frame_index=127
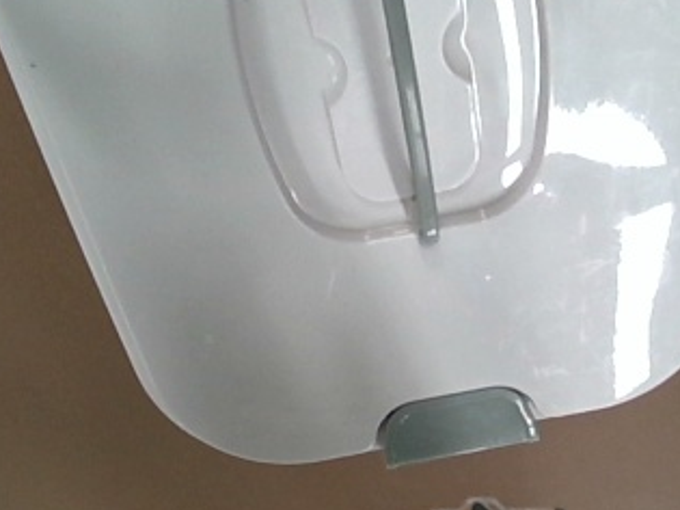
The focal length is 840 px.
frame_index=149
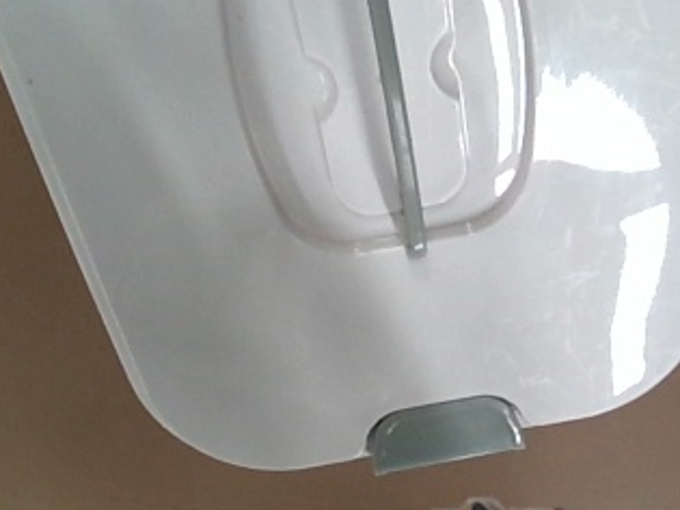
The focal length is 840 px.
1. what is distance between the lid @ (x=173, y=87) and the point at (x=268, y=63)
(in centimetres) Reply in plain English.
Close to 3.2 cm.
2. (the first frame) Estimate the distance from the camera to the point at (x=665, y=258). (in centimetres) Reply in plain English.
Roughly 30.3 cm.
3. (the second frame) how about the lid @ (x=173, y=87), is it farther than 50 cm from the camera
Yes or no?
No
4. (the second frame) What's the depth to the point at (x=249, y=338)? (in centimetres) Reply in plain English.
Maybe 32.2 cm.
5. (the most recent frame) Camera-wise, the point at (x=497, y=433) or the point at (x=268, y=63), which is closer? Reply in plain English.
The point at (x=268, y=63) is closest.
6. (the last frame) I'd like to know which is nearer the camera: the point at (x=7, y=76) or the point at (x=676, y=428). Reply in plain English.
It's the point at (x=7, y=76).
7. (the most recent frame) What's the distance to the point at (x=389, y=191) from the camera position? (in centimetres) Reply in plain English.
About 29.5 cm from the camera.
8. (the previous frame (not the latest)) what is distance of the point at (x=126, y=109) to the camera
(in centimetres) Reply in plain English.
Approximately 27.8 cm.
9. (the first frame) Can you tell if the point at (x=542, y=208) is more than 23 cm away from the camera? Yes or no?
Yes
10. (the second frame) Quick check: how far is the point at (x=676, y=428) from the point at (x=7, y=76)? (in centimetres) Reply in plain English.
I get 45.8 cm.
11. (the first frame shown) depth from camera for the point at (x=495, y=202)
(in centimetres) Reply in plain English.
Depth: 29.4 cm.
